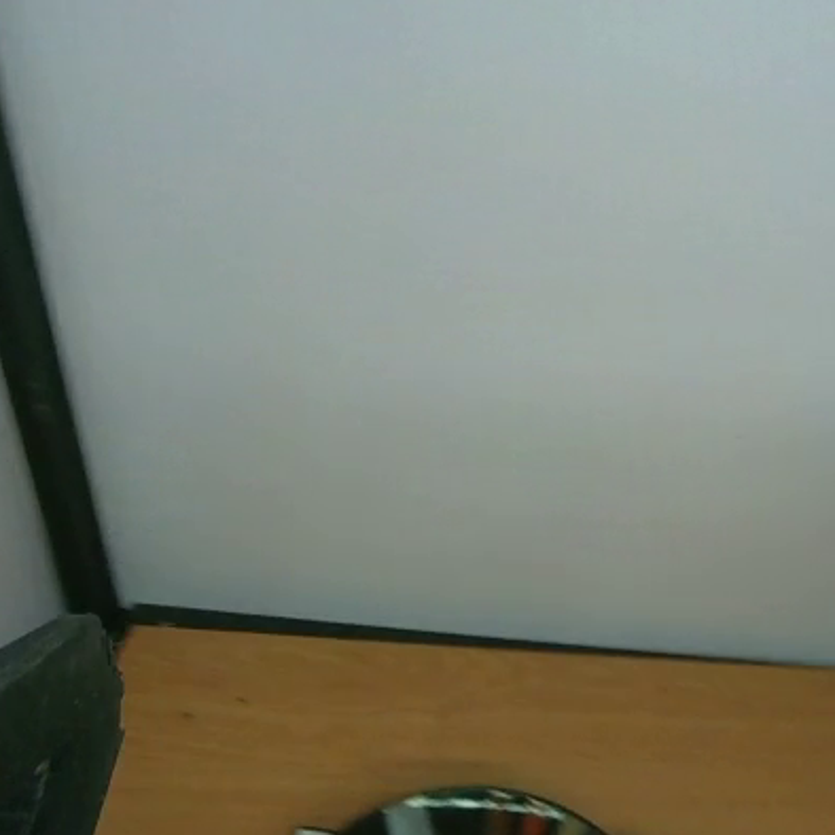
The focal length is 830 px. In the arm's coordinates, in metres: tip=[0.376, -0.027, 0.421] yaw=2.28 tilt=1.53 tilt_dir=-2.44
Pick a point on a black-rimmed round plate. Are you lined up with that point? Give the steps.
Black-rimmed round plate: at (458, 827)
Going straight down, the gripper lands: below the image
Error right in the image ≈ 0.000 m
Error up in the image ≈ 0.218 m
Image right, in the arm's axes = (cos(yaw), sin(yaw)) = (cos(2.28), sin(2.28)) = (-0.651, 0.759)
Image up, in the arm's axes = (-sin(yaw), cos(yaw)) = (-0.759, -0.651)
Move = error right × image right + error up × image up = 0.000 × (-0.651, 0.759) + 0.218 × (-0.759, -0.651) = (-0.165, -0.142) m
New position = tip + move = (0.376, -0.027) + (-0.165, -0.142) = (0.211, -0.169) m
Length of the move = √((-0.165)² + (-0.142)²) = 0.218 m
Lined up (within 0.02 m)? 0.218 ≥ 0.02, so no
